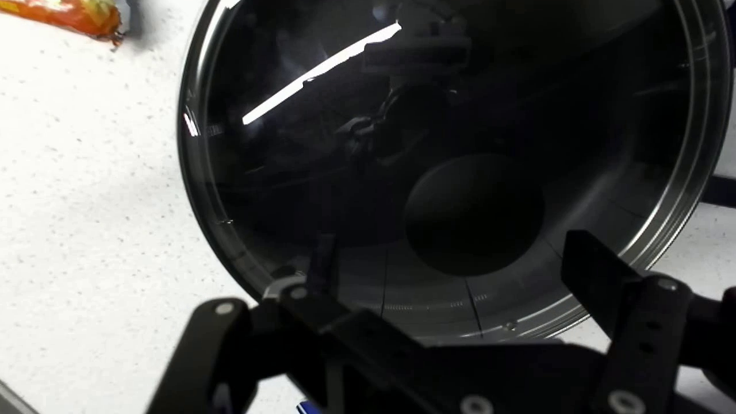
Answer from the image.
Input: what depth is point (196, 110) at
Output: 0.211 metres
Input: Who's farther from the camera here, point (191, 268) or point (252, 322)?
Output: point (191, 268)
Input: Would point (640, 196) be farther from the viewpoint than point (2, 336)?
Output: no
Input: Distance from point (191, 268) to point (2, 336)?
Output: 0.182 metres
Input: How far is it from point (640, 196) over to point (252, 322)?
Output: 0.241 metres
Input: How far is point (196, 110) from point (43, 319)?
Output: 0.263 metres
